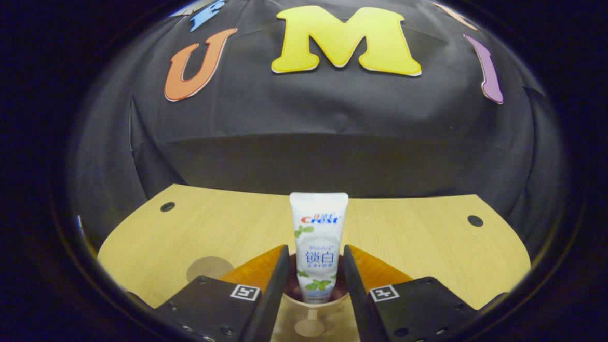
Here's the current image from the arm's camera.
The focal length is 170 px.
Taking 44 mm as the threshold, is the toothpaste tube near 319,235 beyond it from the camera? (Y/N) Y
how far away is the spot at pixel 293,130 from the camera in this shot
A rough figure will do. 423 mm
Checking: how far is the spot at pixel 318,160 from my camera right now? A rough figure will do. 442 mm
